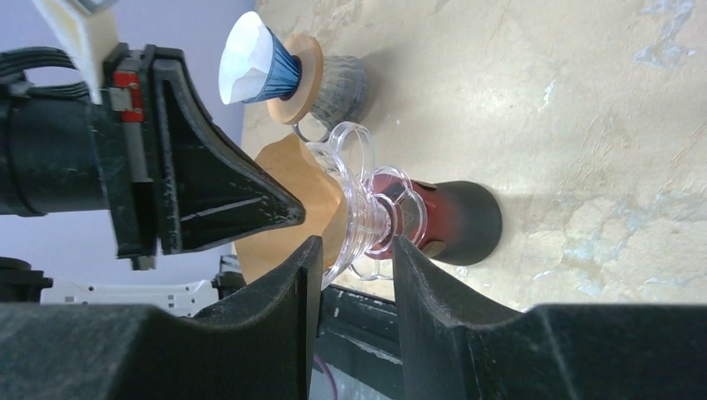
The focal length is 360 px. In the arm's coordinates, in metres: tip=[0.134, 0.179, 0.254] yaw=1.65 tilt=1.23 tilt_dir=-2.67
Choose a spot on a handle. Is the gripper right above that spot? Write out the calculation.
Handle: at (347, 128)
Spot straight below the gripper: (566, 255)
Error right in the picture ≈ -0.069 m
Error up in the picture ≈ 0.084 m
Picture right, in the arm's axes = (cos(yaw), sin(yaw)) = (cos(1.65), sin(1.65)) = (-0.079, 0.997)
Picture up, in the arm's axes = (-sin(yaw), cos(yaw)) = (-0.997, -0.079)
Move = error right × picture right + error up × picture up = -0.069 × (-0.079, 0.997) + 0.084 × (-0.997, -0.079) = (-0.078, -0.075) m
New position = tip + move = (0.134, 0.179) + (-0.078, -0.075) = (0.056, 0.104) m
Length of the move = √((-0.078)² + (-0.075)²) = 0.108 m
Lined up (within 0.02 m)? 0.108 ≥ 0.02, so no
